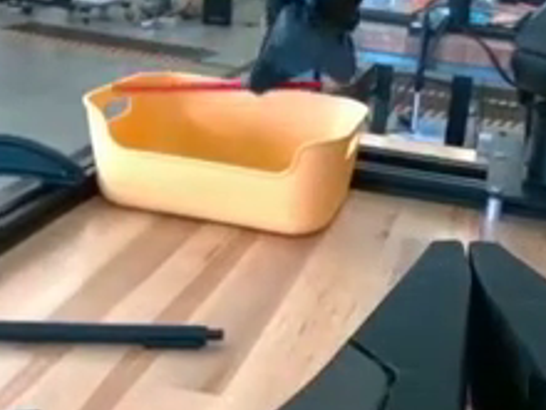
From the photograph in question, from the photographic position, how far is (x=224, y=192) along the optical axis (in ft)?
1.97

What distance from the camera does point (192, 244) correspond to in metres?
0.58

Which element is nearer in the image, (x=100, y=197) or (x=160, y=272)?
(x=160, y=272)

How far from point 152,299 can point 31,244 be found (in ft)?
0.36

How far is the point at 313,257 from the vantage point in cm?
57.2

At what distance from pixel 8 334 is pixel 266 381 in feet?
0.46

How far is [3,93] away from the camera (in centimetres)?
410.7

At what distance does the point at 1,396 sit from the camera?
0.41 metres

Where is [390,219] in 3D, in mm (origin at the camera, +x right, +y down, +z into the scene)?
(96, 12, 647)

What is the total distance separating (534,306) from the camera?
0.267 ft

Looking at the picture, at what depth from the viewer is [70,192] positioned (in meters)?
0.63

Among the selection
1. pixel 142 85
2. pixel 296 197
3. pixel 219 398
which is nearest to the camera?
pixel 219 398

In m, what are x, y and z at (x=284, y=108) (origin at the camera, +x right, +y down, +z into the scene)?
(0.011, -0.083, 0.691)

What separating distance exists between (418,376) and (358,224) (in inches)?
22.31

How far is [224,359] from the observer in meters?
0.45

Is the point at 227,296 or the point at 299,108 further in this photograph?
the point at 299,108

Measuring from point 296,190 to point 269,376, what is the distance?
18.5cm
